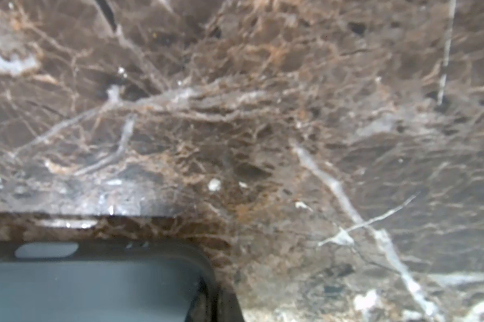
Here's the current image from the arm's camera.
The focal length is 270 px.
Before approaching the dark grey phone case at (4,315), how far must I move horizontally and vertically to be lined up in inches? Use signs: + is right and down. Answer: [-2.9, 0.2]
From this vantage point, how far off is the dark grey phone case in inches? Answer: 3.8
